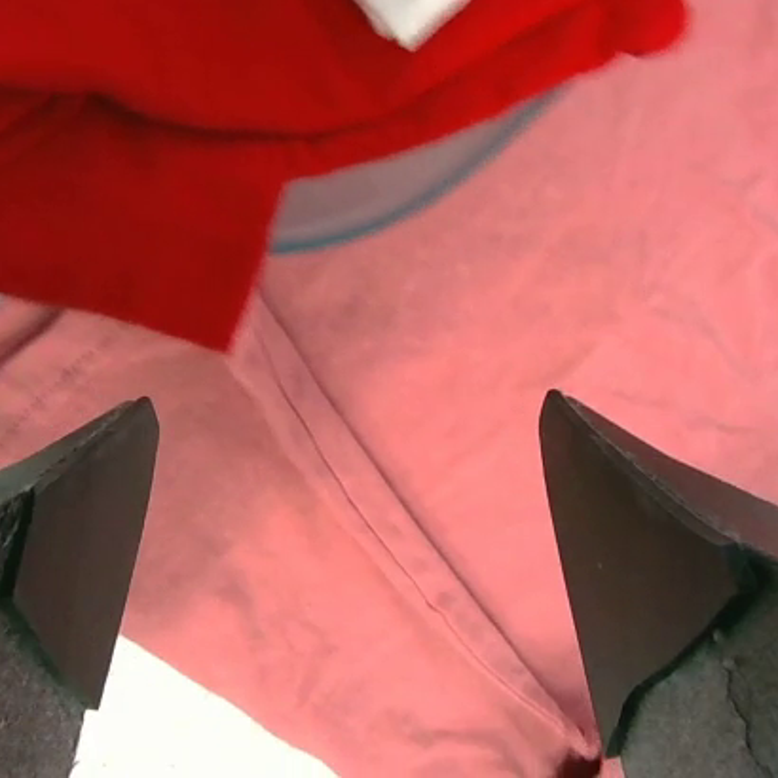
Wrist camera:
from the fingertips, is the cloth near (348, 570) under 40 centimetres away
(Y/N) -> Y
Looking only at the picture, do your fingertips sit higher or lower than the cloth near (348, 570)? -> higher
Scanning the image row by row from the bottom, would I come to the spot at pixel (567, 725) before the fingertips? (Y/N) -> Y
